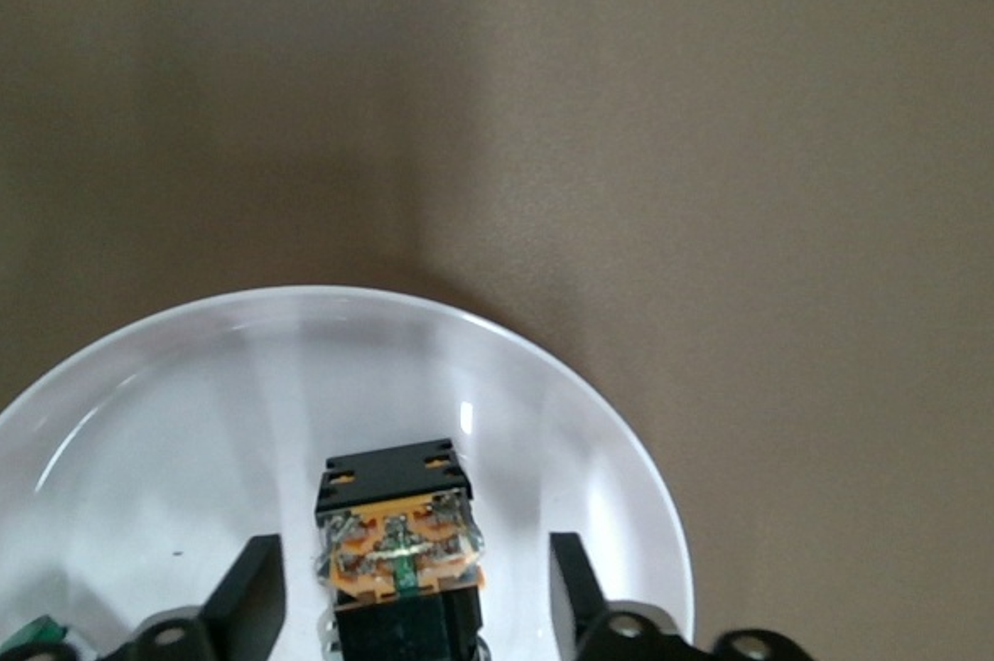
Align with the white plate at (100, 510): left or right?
left

